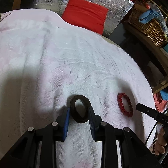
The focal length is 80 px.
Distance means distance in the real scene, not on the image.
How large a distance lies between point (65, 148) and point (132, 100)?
235mm

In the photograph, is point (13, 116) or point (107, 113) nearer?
point (13, 116)

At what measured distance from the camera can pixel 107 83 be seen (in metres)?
0.20

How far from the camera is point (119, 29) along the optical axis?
76.3 cm

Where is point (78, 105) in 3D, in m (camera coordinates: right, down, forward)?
(-0.008, 0.037, 0.132)

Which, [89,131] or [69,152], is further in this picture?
[89,131]

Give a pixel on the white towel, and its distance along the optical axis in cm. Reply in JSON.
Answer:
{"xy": [52, 57], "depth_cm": 16.9}

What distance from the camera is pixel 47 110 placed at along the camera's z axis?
0.356 feet

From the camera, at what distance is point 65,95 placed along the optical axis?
136 mm

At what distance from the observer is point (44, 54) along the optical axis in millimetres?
165

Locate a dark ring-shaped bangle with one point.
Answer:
(79,109)

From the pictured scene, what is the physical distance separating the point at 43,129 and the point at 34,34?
1.019 ft

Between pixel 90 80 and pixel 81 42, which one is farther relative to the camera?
pixel 81 42

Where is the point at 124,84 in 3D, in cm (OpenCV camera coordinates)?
(13.5, 0.2, 23.9)

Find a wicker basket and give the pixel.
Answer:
(148, 28)

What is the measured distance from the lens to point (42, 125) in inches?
3.68

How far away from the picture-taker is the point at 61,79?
0.491 feet

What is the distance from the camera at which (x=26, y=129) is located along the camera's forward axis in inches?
3.09

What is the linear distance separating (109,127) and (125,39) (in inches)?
47.83

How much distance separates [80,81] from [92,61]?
9.4 cm
